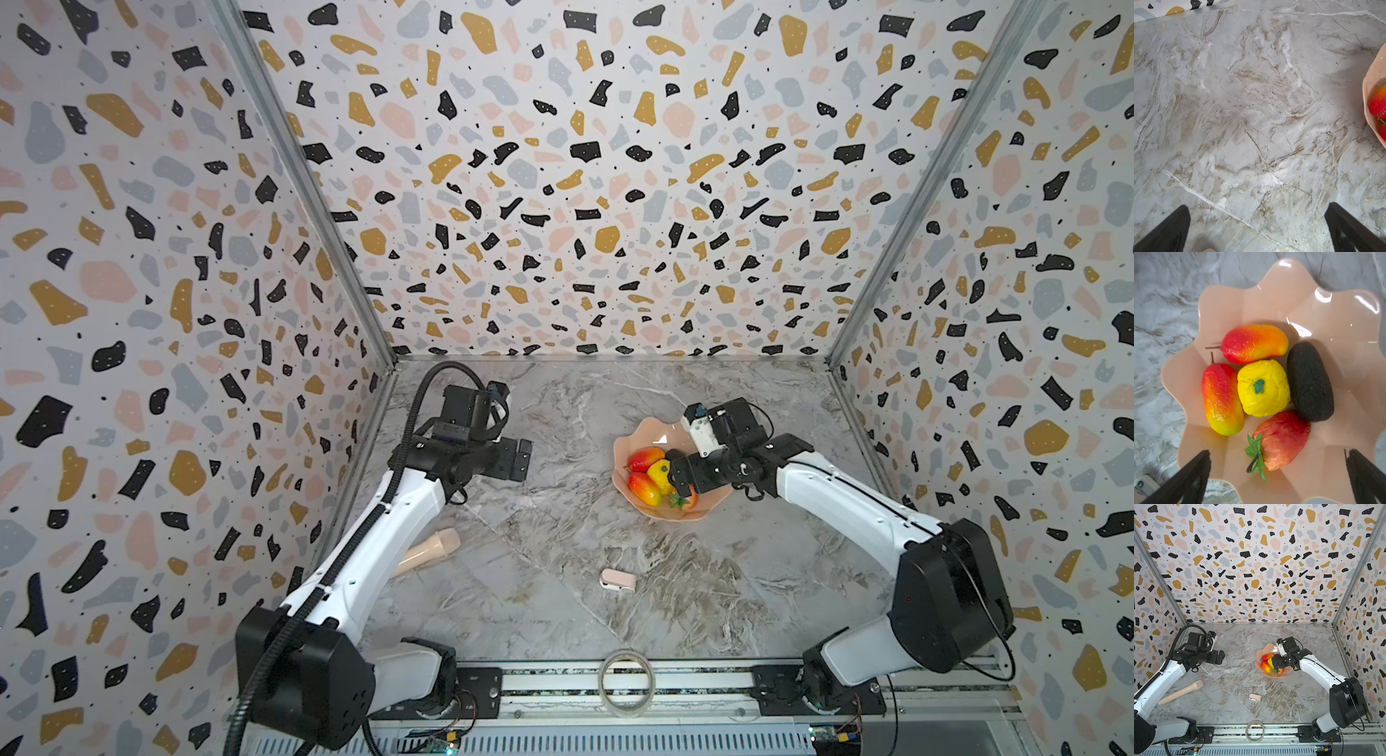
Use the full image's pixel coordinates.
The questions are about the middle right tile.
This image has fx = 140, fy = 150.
1. Is the gripper's aim off the bumpy yellow fruit at (1262, 388) by no more than 4.7cm? (yes/no)
Yes
2. How far would the fingers have to move in a straight line to touch the strawberry at (1282, 439)?
Approx. 5.0cm
3. Is the fruit bowl at (1364, 404) on the gripper's right or left side?
Right
4. Looking down the gripper's axis, how far ahead of the tips is the fruit bowl at (1364, 404)?
Approx. 6.9cm
5. Estimate the camera's range to the bumpy yellow fruit at (1262, 388).
Approx. 14.6cm
